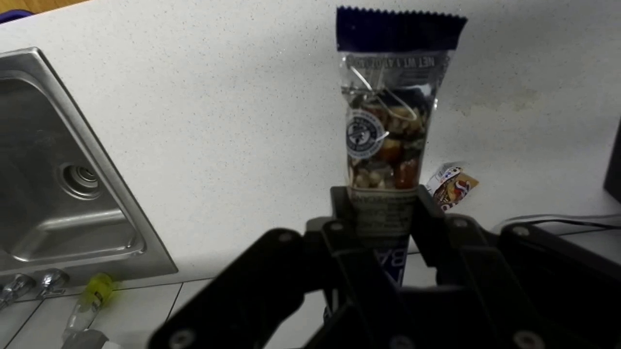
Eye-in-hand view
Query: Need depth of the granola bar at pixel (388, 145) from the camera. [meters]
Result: 0.13 meters
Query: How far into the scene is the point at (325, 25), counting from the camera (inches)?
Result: 21 inches
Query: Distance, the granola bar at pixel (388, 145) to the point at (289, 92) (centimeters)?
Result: 49 centimeters
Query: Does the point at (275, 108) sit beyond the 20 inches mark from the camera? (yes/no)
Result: yes
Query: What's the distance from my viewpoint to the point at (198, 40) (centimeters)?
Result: 56 centimeters
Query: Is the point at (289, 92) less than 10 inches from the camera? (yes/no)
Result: no
